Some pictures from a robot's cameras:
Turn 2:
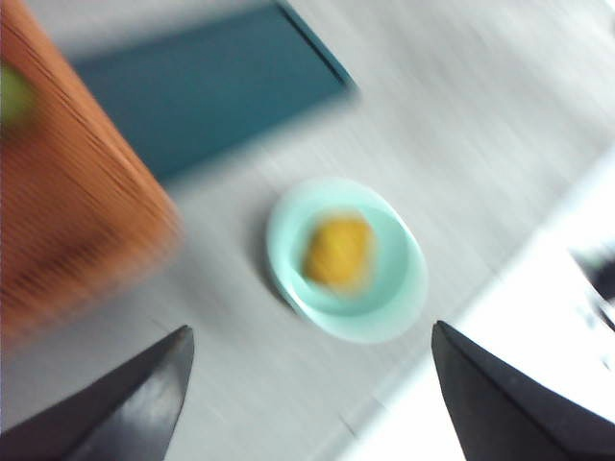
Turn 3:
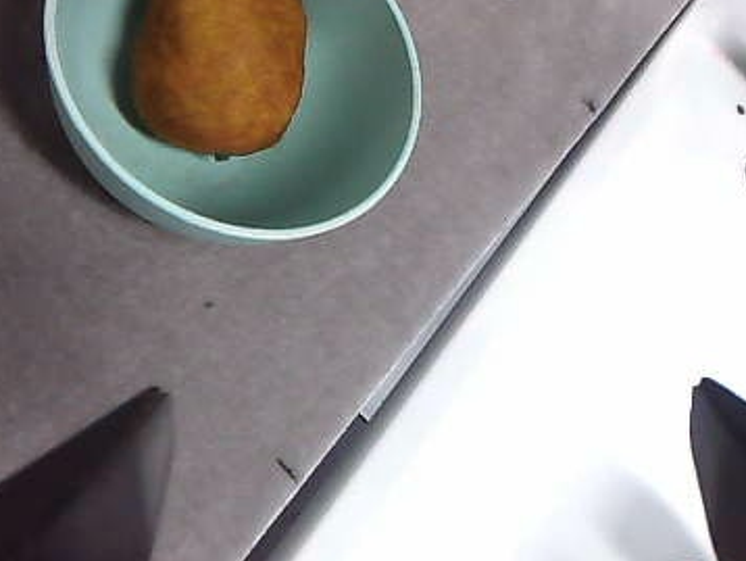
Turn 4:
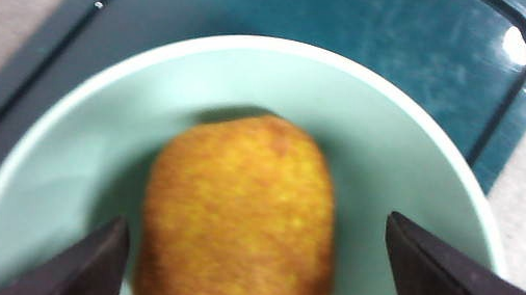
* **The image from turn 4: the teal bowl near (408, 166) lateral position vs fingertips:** right by 1.5 inches
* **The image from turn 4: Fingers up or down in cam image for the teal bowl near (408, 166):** up
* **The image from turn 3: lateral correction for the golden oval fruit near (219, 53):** left
